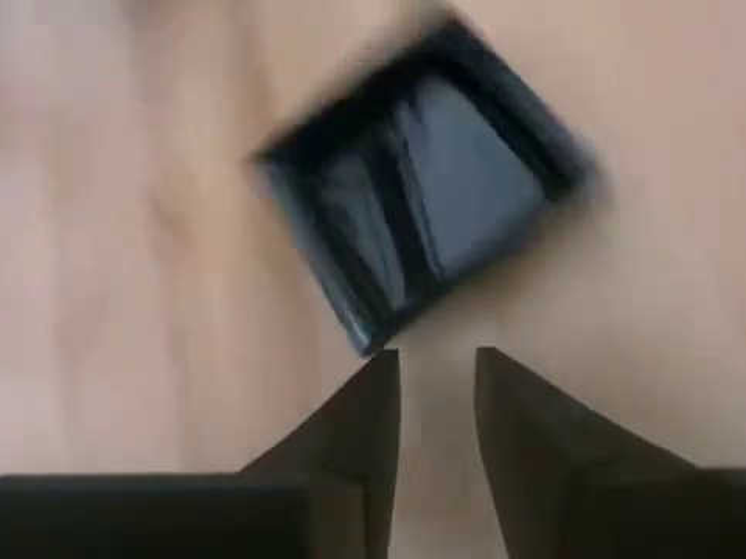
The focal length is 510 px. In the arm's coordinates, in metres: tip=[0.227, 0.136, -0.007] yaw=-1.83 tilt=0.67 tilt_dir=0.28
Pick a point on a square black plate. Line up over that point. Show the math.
Square black plate: pixel (415, 176)
Going straight down, the gripper lands at: (452, 371)
Error right in the picture ≈ -0.006 m
Error up in the picture ≈ 0.046 m
Picture right, in the arm's axes = (cos(yaw), sin(yaw)) = (cos(-1.83), sin(-1.83)) = (-0.256, -0.967)
Picture up, in the arm's axes = (-sin(yaw), cos(yaw)) = (0.967, -0.256)
Move = error right × picture right + error up × picture up = -0.006 × (-0.256, -0.967) + 0.046 × (0.967, -0.256) = (0.046, -0.006) m
New position = tip + move = (0.227, 0.136) + (0.046, -0.006) = (0.273, 0.130) m
Distance to move = √(0.046² + (-0.006)²) = 0.046 m
Already lined up (within 0.02 m)? 0.046 ≥ 0.02, so no
